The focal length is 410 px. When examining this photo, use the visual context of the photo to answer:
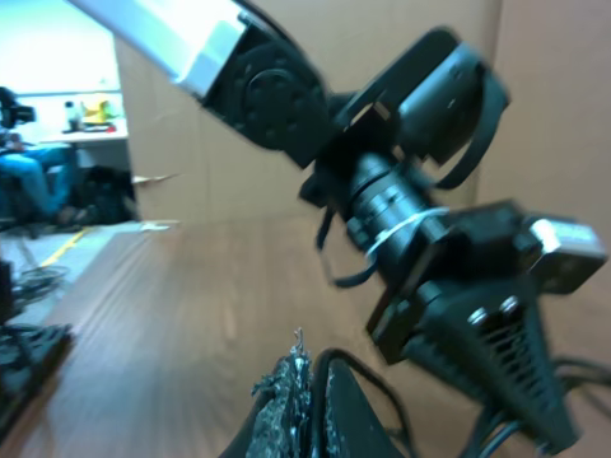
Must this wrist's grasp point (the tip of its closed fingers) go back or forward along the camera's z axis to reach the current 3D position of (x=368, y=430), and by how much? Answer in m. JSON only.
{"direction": "back", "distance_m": 0.034}

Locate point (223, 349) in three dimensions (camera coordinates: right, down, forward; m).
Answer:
(-0.098, 0.144, 0.500)

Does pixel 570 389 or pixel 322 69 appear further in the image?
pixel 322 69

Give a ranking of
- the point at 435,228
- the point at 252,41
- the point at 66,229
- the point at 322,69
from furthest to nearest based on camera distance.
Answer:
the point at 66,229 > the point at 322,69 > the point at 252,41 > the point at 435,228

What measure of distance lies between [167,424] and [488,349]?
1.073 feet

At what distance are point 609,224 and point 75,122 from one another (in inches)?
157.34

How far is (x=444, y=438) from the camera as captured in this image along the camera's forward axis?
0.36m

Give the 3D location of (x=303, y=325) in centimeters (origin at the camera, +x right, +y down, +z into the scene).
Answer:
(-0.2, 12.5, 53.7)

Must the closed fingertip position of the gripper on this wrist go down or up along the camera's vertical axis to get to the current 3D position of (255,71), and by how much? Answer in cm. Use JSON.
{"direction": "up", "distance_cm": 12.0}

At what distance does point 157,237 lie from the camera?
878 millimetres

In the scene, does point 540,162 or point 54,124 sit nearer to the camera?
point 540,162

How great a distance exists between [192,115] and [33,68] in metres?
3.51

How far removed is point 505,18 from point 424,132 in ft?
2.48

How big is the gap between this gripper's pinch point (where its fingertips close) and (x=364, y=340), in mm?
423

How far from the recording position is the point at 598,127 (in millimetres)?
593

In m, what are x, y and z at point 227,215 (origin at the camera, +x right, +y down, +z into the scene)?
(-0.176, -0.030, 0.945)

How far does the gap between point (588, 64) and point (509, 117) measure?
21.1 centimetres

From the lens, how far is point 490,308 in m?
0.19

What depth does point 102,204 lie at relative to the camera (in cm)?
360.3

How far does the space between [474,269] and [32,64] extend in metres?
4.28

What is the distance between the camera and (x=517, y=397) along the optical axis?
6.91 inches

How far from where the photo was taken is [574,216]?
25.57 inches

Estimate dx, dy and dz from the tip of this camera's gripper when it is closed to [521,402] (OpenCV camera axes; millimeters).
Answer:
(90, 41, 80)

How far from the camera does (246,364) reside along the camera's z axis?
472mm

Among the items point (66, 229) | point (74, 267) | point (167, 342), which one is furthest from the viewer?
point (66, 229)

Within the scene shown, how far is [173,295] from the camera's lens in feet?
2.07

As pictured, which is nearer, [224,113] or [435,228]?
[435,228]
